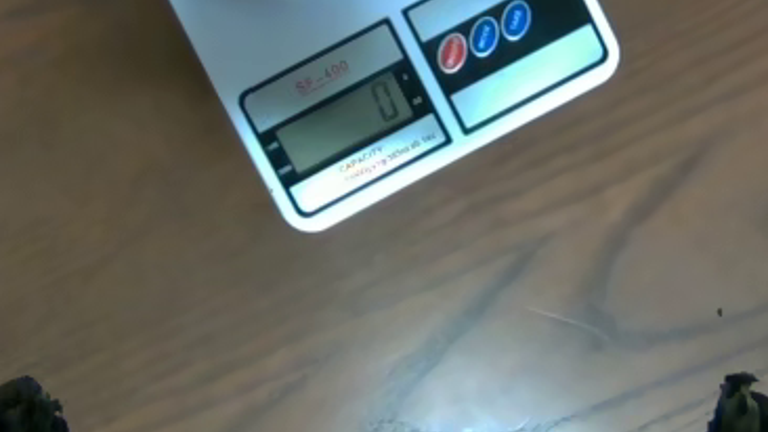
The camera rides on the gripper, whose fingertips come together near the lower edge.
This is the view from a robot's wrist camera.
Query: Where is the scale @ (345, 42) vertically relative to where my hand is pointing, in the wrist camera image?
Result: up: 0.6 cm
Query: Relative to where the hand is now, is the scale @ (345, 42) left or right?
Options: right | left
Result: left
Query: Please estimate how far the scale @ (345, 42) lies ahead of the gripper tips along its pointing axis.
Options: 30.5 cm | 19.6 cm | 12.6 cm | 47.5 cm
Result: 19.6 cm
